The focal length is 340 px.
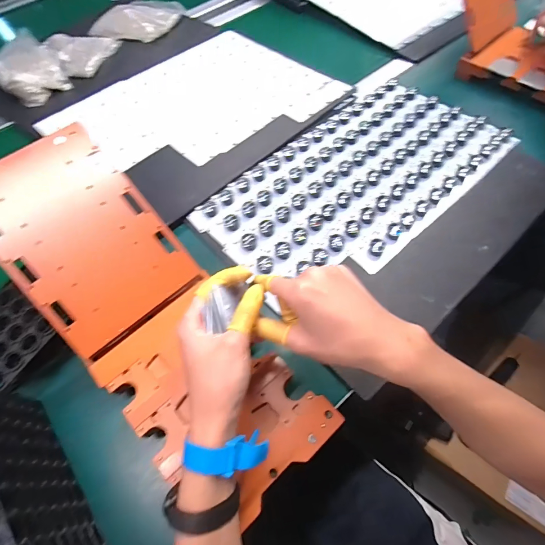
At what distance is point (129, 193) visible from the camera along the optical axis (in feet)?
1.33

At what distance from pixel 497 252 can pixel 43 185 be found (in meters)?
0.57

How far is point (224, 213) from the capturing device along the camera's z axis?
0.51m

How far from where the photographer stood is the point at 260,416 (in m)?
0.35

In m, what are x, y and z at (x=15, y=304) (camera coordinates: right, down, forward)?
(-0.310, 0.039, 0.405)

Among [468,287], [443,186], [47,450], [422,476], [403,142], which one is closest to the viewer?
[47,450]

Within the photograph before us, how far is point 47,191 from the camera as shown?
0.38m

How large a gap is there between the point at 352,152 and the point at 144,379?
1.505 ft

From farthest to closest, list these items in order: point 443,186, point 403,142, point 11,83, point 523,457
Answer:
point 11,83 → point 403,142 → point 443,186 → point 523,457

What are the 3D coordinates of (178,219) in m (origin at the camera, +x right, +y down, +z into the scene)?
(-0.142, -0.080, 0.507)

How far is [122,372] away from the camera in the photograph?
37.5cm

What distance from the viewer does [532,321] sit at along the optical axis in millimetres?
1178

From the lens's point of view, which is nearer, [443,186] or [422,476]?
[443,186]

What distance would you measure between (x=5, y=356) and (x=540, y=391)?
1.21 metres

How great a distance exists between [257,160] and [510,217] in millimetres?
397

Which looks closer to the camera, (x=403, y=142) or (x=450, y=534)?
(x=450, y=534)

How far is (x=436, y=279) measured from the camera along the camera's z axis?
0.44 meters

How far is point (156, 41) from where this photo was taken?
0.76m

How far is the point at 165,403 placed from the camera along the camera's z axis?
0.36 meters

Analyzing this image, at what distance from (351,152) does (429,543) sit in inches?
22.17

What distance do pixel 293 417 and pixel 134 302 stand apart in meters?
0.22

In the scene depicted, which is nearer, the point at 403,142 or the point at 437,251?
the point at 437,251

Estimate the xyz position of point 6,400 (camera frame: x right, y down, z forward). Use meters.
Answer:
(-0.272, 0.130, 0.343)
